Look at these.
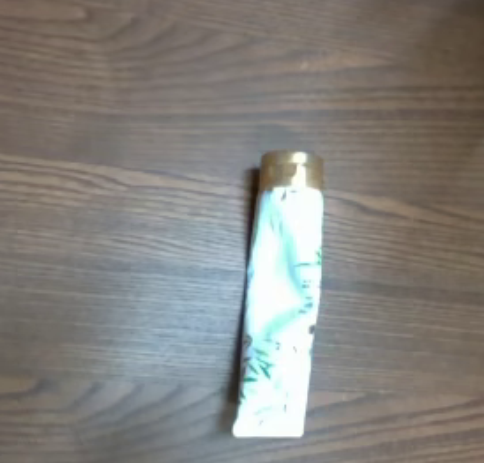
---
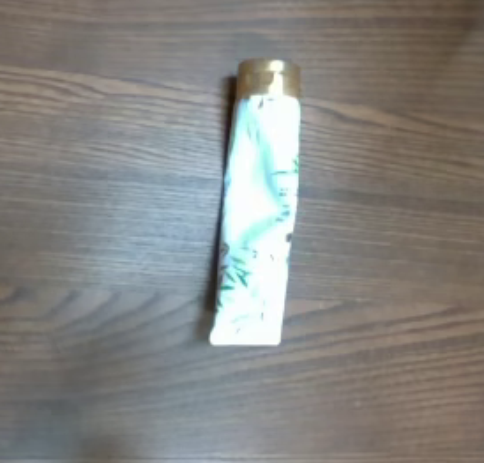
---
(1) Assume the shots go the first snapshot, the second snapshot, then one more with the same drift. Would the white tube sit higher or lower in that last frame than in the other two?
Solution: higher
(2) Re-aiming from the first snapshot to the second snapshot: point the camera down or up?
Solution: down
